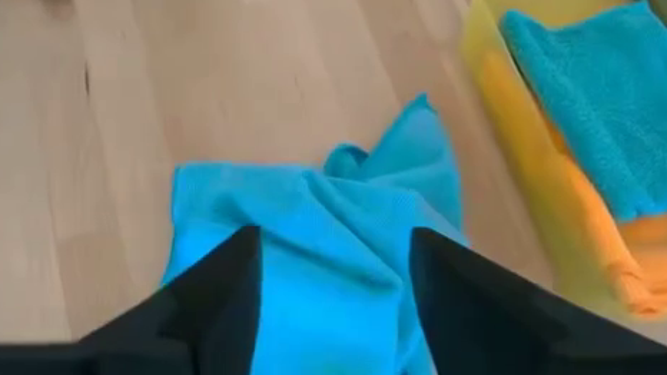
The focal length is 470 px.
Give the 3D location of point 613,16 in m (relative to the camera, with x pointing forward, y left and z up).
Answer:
(0.368, -0.217, 0.133)

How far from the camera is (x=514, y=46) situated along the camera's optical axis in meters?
0.340

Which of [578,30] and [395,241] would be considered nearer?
[395,241]

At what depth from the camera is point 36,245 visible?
0.326 metres

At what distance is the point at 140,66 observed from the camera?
1.221 ft

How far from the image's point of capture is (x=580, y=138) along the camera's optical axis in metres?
0.307

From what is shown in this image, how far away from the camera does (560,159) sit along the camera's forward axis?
0.310m

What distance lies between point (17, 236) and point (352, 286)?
0.251 meters

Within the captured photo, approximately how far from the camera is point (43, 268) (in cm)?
32.2

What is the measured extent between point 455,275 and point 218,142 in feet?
0.991

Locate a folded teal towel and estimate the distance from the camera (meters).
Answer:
(630, 103), 0.337 meters

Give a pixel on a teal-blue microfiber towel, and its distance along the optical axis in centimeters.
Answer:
[315, 261], 27.9 centimeters

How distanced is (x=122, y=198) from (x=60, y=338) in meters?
0.105

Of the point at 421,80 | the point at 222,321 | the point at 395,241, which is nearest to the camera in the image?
the point at 222,321

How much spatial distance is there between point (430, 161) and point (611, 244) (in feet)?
0.402

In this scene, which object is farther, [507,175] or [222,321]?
[507,175]

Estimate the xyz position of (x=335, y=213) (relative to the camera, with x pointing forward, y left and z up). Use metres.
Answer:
(0.287, -0.001, -0.016)

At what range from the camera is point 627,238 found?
30.4 centimetres

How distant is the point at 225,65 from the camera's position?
1.241 ft

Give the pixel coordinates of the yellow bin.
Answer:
(488, 16)
